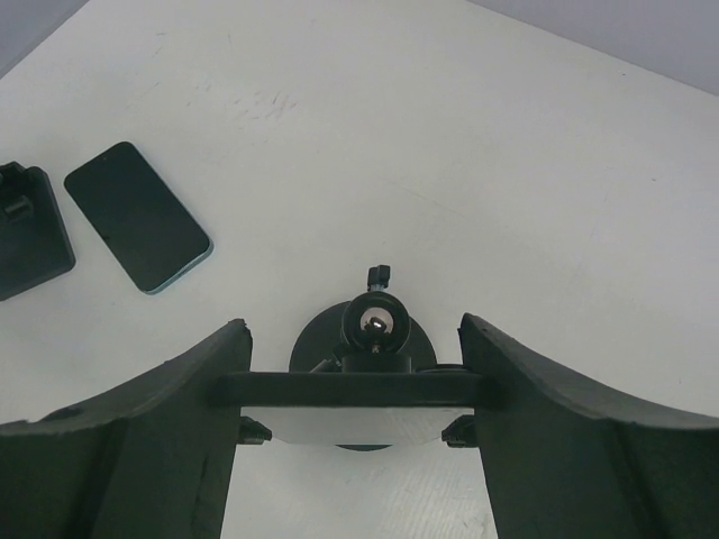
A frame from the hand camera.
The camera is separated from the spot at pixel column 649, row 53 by 442 mm.
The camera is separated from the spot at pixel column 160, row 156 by 410 mm.
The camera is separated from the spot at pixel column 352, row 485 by 309 mm.
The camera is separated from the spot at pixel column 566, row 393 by 82 mm.
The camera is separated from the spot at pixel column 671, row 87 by 446 mm.
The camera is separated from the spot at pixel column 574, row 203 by 394 mm.
